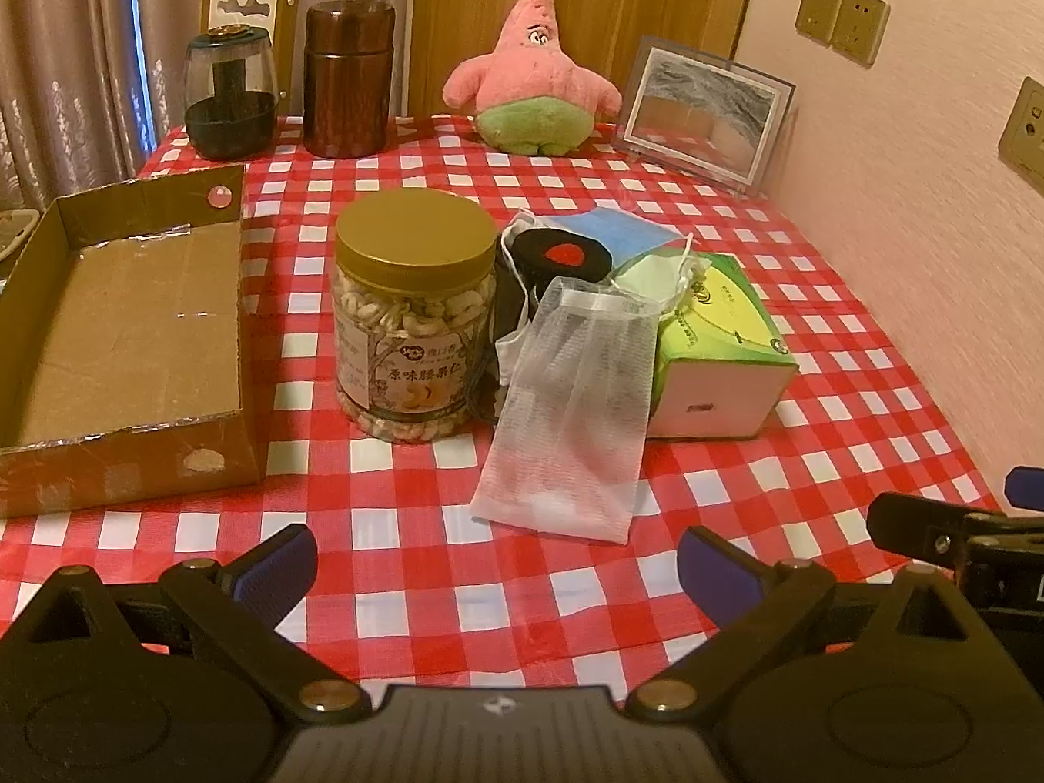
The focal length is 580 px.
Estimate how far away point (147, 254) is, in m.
0.477
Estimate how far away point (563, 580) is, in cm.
31.3
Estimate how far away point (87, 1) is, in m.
1.021
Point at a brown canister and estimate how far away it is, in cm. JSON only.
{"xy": [349, 37], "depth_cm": 55.7}
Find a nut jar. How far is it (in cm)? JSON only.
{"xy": [413, 252], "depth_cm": 29.4}
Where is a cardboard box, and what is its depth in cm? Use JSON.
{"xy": [725, 367], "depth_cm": 34.1}
